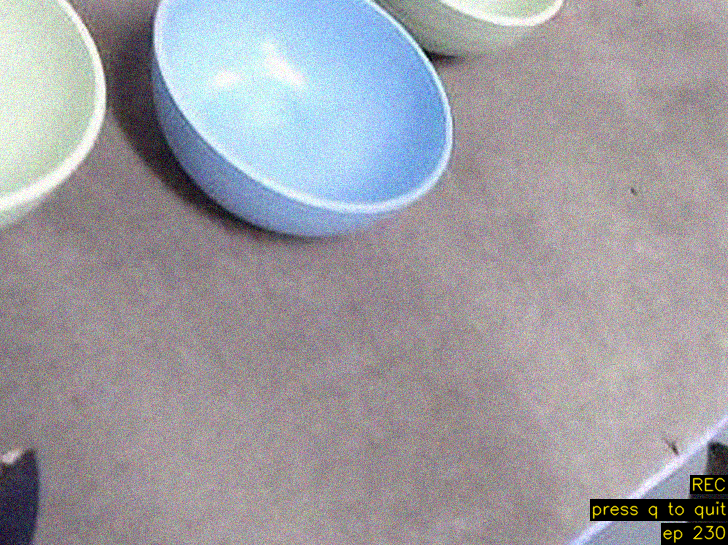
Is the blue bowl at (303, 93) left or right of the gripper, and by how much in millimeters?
Left by 34 millimeters.
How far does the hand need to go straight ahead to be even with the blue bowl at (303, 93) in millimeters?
367 millimeters.
